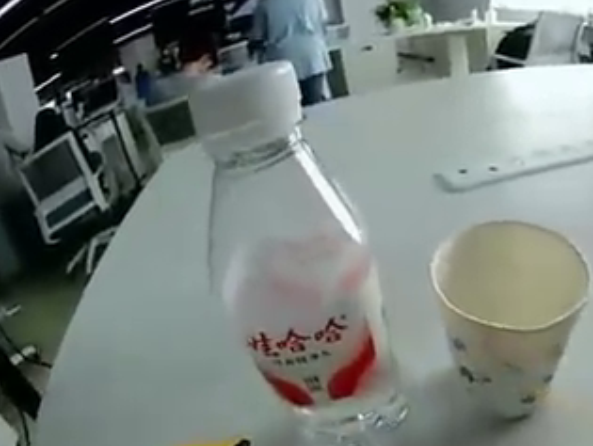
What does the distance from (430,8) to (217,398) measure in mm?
5905

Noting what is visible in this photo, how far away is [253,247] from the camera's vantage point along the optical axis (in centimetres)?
11.6

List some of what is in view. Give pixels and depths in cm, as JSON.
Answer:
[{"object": "bottle", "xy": [287, 294], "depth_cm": 11.7}]

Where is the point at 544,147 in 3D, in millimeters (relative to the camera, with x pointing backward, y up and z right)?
(-419, 103, 299)

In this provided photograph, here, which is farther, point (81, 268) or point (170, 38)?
point (170, 38)

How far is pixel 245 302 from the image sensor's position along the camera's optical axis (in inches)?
4.72

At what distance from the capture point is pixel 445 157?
0.457 meters

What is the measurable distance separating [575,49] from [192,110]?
2680 millimetres

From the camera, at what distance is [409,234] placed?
13.19 inches

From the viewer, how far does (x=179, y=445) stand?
218mm

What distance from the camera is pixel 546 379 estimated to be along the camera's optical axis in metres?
0.139

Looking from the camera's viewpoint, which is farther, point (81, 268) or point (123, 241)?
point (81, 268)

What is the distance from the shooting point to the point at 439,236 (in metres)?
0.320

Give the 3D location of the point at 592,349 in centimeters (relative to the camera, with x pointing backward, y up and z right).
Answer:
(-17.4, -7.1, 16.7)

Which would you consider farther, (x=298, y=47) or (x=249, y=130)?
(x=298, y=47)

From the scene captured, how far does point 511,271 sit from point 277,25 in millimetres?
2529

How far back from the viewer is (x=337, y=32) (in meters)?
4.558

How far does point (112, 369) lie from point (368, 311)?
0.277m
